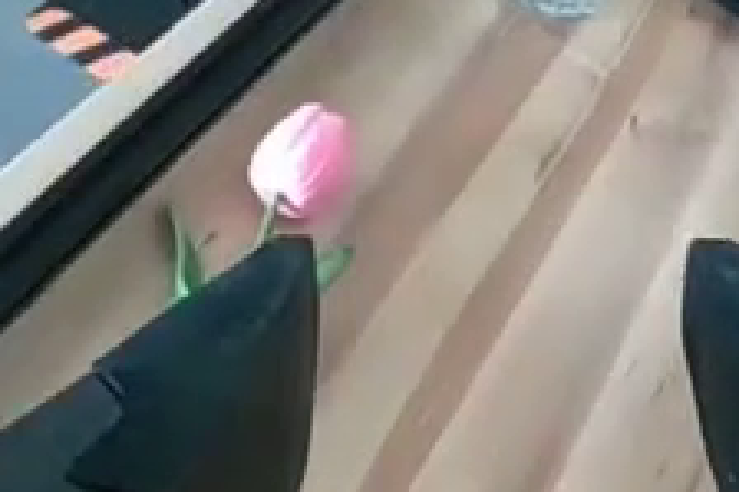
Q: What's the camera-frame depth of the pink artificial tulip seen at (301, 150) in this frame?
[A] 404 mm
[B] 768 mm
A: [A] 404 mm
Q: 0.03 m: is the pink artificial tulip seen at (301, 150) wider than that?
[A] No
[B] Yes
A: [B] Yes
